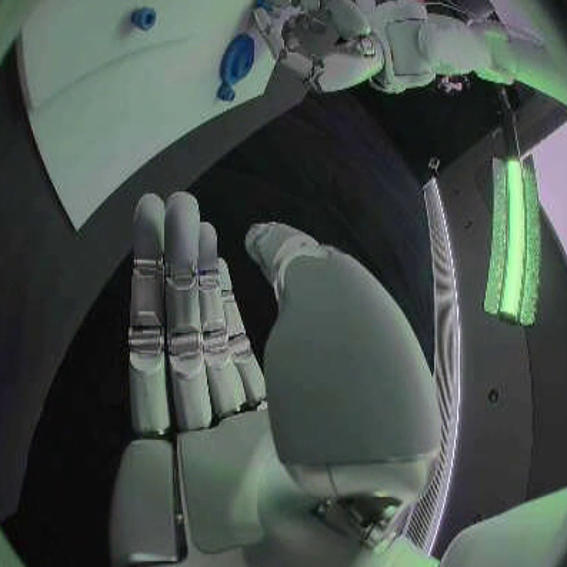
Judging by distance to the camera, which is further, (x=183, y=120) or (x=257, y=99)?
(x=257, y=99)

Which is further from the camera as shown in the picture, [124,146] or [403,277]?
[403,277]

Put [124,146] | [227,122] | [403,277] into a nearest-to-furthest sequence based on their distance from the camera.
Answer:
[124,146]
[227,122]
[403,277]

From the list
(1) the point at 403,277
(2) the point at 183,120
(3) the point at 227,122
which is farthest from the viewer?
(1) the point at 403,277

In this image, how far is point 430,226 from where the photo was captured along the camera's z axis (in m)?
2.28

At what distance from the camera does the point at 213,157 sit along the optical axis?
1.147ft

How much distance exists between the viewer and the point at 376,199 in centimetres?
148.5

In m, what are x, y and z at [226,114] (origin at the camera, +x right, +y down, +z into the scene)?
(-0.102, -0.252, 0.297)

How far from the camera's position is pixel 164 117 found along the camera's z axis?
162 millimetres

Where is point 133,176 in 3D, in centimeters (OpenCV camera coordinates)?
(-19.1, -11.4, 18.8)

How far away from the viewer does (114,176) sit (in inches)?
5.58

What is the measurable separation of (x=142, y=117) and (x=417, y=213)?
2.79m

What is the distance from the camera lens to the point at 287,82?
41.4 cm

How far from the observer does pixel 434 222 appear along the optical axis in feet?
7.44

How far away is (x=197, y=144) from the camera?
0.28 metres

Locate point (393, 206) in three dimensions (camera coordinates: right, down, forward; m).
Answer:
(1.077, -0.613, 1.665)

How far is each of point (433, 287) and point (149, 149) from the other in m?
2.51

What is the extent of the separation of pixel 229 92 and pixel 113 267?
0.27m

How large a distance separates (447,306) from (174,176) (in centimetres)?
249.3

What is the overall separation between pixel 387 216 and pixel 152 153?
1.76 meters

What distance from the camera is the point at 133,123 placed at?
0.13 metres

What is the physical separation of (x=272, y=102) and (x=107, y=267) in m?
0.47
